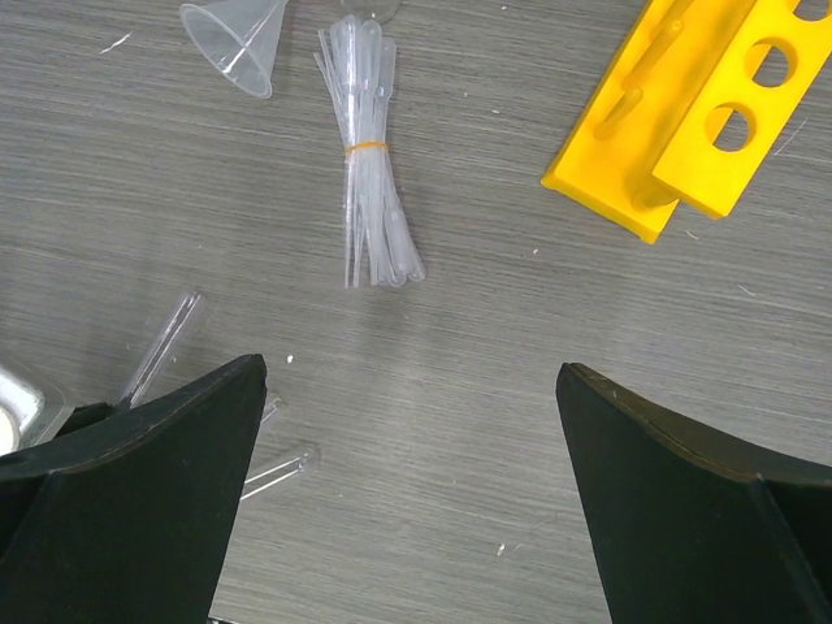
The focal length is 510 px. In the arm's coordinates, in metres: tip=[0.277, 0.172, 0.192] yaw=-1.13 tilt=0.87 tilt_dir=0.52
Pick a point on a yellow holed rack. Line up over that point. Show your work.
Yellow holed rack: at (640, 155)
Spot straight below the gripper: (441, 337)
Gap right in the picture ≈ 0.117 m
Gap up in the picture ≈ 0.109 m
Picture right, in the arm's axes = (cos(yaw), sin(yaw)) = (cos(-1.13), sin(-1.13)) = (0.427, -0.904)
Picture up, in the arm's axes = (-sin(yaw), cos(yaw)) = (0.904, 0.427)
Move = gap right × picture right + gap up × picture up = 0.117 × (0.427, -0.904) + 0.109 × (0.904, 0.427) = (0.148, -0.059) m
Target = tip + move = (0.277, 0.172) + (0.148, -0.059) = (0.425, 0.113) m
Length of the move = √(0.148² + (-0.059)²) = 0.159 m
Lined up before moving (within 0.02 m)? 0.159 ≥ 0.02, so no
